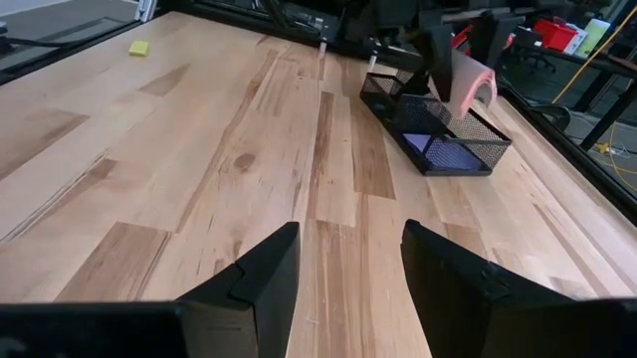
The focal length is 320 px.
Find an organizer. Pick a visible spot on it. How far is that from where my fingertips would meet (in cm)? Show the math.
Where the fingertips would meet: pixel (356, 234), depth: about 10.9 cm
Organizer: pixel (452, 145), depth: about 38.9 cm
Ahead = object depth - fingertip depth = 38.9 - 10.9 = 28.0 cm
Right of the fingertips: about 14.3 cm
Down from the fingertips: about -5.9 cm
Straight-line distance = sqrt(ahead^2 + right^2 + down^2) = sqrt(28.0^2 + 14.3^2 + (-5.9)^2) = 32.0 cm
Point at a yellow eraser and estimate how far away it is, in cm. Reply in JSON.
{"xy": [137, 50], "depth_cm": 44.8}
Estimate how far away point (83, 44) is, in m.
0.433
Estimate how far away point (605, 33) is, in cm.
211.1
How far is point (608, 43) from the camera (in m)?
2.260
